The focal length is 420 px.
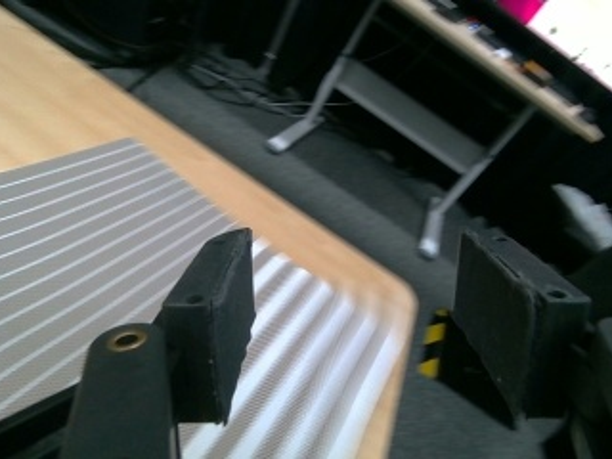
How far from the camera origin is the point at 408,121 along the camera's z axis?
1830mm

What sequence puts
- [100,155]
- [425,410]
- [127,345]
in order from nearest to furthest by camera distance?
[127,345] < [100,155] < [425,410]

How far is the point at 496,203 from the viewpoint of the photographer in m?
2.046

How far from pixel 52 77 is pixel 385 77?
1654 millimetres

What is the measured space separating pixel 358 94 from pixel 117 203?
5.440 feet

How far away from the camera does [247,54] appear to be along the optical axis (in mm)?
2075

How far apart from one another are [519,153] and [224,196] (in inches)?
73.73

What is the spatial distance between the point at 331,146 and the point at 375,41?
1.608 ft

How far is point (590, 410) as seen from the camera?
6.0cm

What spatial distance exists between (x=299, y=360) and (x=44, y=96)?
1.028 ft

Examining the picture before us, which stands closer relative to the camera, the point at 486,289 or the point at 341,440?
the point at 486,289

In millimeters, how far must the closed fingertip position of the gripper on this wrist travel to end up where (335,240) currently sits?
310

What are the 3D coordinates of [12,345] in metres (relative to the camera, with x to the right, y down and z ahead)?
(-0.157, 0.062, 0.226)

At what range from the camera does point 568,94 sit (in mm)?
1525

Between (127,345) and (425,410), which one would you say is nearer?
(127,345)

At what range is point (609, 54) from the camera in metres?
1.515

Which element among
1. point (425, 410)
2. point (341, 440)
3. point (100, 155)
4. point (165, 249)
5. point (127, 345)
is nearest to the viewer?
point (127, 345)

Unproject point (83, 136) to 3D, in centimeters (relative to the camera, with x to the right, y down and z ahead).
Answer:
(-18.7, -7.8, 35.5)

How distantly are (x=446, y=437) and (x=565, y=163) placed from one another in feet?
4.434

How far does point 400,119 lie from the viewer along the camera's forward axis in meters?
1.834

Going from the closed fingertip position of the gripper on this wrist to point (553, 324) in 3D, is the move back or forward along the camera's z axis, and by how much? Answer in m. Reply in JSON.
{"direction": "back", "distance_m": 0.048}

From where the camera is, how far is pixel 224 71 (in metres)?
1.953

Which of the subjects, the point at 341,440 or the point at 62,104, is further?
the point at 62,104

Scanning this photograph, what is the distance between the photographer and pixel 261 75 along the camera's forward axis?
209.0 centimetres

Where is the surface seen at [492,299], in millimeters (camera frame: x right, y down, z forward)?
(36, 14, 79)

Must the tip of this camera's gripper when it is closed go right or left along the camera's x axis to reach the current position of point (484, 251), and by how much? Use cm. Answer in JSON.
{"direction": "right", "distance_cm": 2.3}

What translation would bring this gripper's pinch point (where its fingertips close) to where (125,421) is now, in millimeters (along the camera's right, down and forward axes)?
(-34, 16, -63)
